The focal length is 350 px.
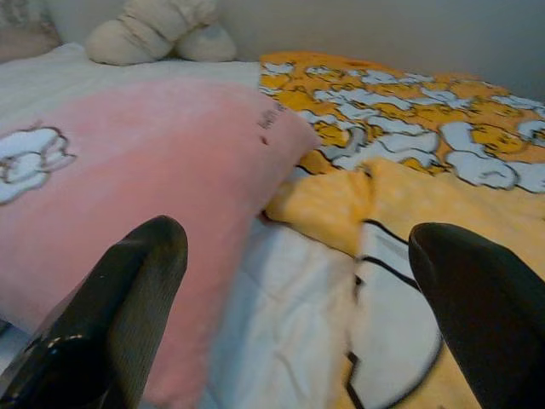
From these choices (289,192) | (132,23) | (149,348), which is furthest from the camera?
(132,23)

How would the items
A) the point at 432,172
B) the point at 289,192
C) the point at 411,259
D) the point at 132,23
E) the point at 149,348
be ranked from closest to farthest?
the point at 149,348 < the point at 411,259 < the point at 289,192 < the point at 432,172 < the point at 132,23

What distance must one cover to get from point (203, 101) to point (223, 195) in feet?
0.41

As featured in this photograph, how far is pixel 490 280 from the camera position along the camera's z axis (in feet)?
0.23

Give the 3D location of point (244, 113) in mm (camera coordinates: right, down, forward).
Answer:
(-30, -89, 347)

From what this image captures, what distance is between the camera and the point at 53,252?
19.6cm

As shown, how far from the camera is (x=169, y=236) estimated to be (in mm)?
92

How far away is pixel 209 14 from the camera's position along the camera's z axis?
1066mm

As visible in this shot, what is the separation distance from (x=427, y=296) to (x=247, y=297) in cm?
22.0

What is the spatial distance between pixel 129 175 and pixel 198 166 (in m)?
0.05

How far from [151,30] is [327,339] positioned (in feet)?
3.55

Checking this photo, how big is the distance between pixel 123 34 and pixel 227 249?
1.03 meters

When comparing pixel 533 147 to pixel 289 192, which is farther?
pixel 533 147

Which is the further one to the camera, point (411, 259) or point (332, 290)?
point (332, 290)

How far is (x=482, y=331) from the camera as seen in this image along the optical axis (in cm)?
7.2

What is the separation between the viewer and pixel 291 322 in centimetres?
28.0

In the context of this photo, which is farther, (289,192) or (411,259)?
(289,192)

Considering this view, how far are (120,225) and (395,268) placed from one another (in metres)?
0.21

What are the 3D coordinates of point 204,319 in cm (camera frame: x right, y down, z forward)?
(-4.4, 7.5, 21.6)

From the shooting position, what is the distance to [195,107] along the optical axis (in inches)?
12.91

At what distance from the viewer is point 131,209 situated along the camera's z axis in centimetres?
22.3

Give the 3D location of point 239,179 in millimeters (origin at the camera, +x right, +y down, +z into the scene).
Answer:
(-29, -18, 286)

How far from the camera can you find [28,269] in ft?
0.63
